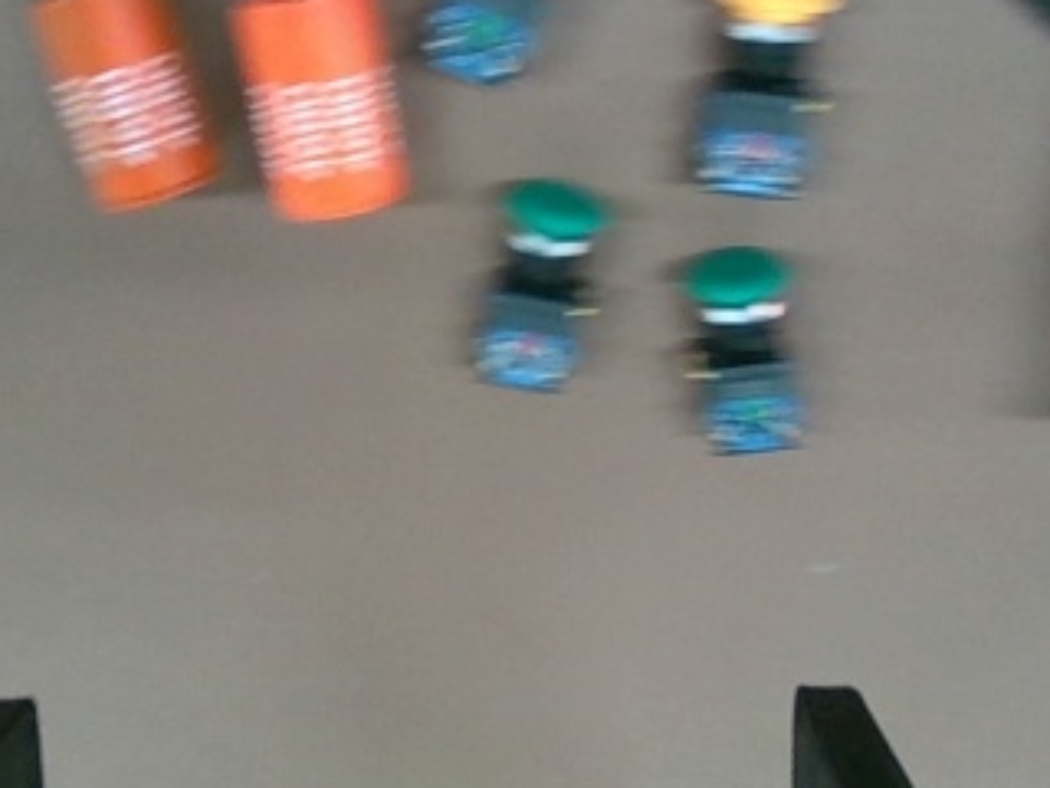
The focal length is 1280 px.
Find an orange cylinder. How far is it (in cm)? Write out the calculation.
Pixel: (323, 113)
Opposite edges: (249, 113), (395, 88)
Size in the image = √((395 − 249)² + (113 − 88)²) = 148 px
Actual size ≈ 5.3 cm
Distance = focal length × actual size ÷ size in the image = 1280 × 5.3 ÷ 148 = 45.8 cm
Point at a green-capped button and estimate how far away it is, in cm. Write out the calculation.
Pixel: (733, 277)
Opposite edges: (687, 277), (789, 277)
Size in the image = 789 − 687 = 102 px
Actual size ≈ 3.9 cm
Distance = focal length × actual size ÷ size in the image = 1280 × 3.9 ÷ 102 = 48.9 cm
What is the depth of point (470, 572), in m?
0.568
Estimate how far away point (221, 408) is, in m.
0.542
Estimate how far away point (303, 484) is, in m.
0.554
